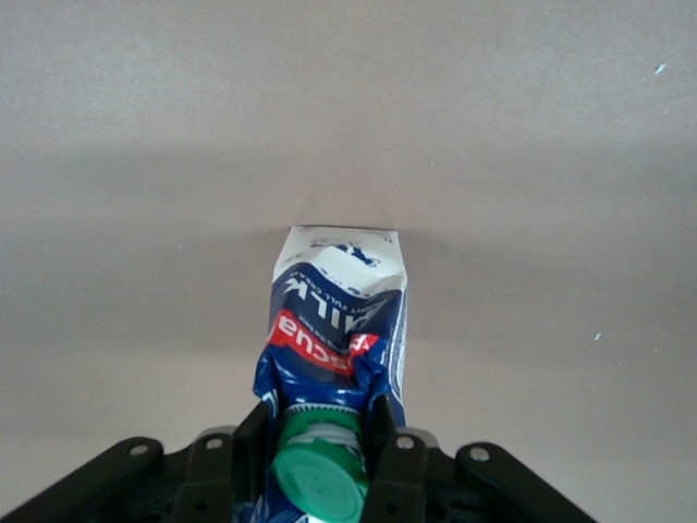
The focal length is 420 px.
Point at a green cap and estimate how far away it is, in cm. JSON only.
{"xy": [318, 474], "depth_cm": 12.4}
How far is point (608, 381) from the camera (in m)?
0.324
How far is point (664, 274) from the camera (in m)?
0.294
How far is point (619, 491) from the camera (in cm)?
35.9
